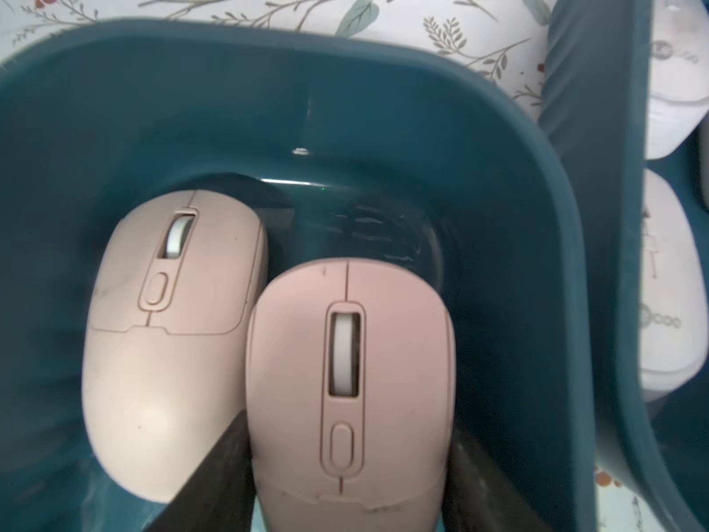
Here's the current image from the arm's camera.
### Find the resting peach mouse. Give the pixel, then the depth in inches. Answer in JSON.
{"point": [174, 331], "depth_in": 4}

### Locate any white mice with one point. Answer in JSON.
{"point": [671, 295]}

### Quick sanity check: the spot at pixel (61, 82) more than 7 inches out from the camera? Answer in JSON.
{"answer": false}

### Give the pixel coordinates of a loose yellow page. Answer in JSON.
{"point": null}

